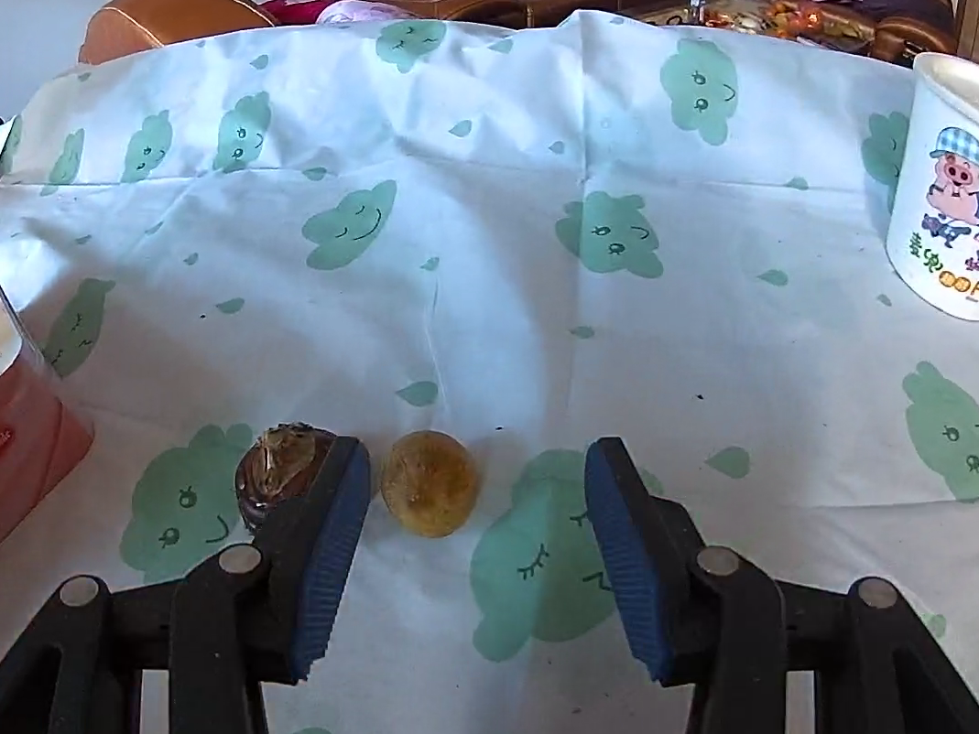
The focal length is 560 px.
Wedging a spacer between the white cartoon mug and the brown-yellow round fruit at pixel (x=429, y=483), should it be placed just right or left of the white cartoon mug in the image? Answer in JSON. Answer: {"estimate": "left"}
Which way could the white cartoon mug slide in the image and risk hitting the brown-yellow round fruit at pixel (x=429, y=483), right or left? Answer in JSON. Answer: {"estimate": "left"}
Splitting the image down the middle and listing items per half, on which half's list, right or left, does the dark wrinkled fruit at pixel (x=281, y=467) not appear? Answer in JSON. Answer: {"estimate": "right"}
